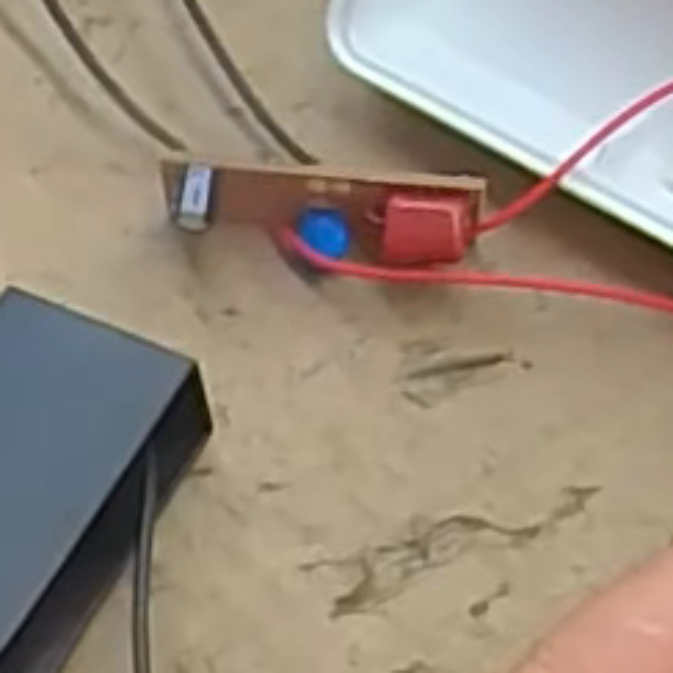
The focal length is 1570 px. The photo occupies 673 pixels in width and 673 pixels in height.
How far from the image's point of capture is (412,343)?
22.0 centimetres

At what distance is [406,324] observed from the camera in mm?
222

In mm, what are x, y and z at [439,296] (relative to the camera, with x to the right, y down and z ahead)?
(15, -6, 222)

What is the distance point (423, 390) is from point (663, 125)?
0.05 metres

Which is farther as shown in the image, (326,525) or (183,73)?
(183,73)

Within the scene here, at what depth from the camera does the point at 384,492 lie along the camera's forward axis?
8.19 inches

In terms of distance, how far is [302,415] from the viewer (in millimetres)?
214

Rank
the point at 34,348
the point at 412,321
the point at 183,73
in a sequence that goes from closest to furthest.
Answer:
the point at 34,348 < the point at 412,321 < the point at 183,73

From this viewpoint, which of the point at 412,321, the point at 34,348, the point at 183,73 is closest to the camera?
the point at 34,348

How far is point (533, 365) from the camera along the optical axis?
0.22m

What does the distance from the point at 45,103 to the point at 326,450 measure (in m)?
0.07

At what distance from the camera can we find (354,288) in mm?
223

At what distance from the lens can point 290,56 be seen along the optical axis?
0.24 metres

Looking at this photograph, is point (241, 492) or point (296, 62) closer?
point (241, 492)

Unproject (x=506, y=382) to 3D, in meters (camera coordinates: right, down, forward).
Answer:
(0.024, 0.006, 0.218)

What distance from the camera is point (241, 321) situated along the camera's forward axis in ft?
0.73

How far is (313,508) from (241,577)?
0.044 ft

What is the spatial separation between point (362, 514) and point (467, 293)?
36 mm

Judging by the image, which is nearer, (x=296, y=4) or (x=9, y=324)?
(x=9, y=324)

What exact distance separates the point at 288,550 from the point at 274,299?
0.04 metres

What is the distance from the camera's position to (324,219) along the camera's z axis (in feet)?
0.73

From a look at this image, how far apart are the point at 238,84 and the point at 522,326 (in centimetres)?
6.0

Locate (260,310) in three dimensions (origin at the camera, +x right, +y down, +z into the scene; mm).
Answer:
(-11, -4, 223)
